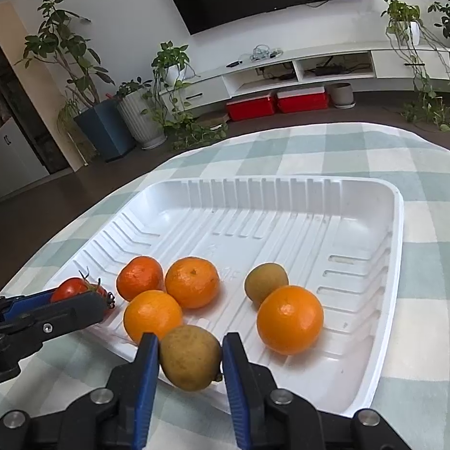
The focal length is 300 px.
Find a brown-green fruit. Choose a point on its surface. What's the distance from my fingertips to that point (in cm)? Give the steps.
Where the fingertips would meet: pixel (191, 347), depth: about 12.9 cm
Brown-green fruit: pixel (189, 350), depth: about 11.1 cm
Forward = object depth - fingertip depth = 11.1 - 12.9 = -1.8 cm
Right of the fingertips: about -0.1 cm
Down from the fingertips: about -0.4 cm
Total distance = sqrt(forward^2 + right^2 + down^2) = sqrt((-1.8)^2 + (-0.1)^2 + (-0.4)^2) = 1.8 cm
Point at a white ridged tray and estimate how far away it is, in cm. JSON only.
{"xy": [333, 233], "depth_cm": 21.3}
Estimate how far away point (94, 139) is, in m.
2.400
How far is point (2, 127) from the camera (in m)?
2.804
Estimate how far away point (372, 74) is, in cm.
124.2
